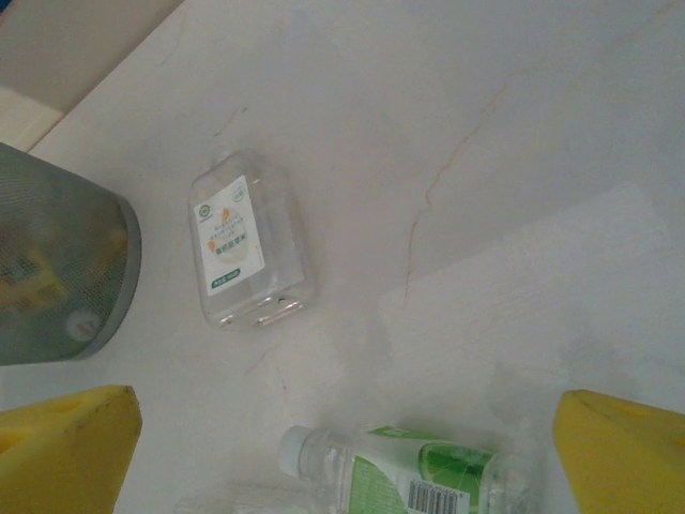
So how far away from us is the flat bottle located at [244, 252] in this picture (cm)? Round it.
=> 33
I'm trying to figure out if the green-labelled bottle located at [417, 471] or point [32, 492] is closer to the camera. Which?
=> point [32, 492]
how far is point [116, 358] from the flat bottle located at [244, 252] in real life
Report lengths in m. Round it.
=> 0.25
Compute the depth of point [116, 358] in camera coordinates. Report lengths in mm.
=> 460
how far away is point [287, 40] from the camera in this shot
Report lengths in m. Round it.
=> 0.43
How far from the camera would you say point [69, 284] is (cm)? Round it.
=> 42
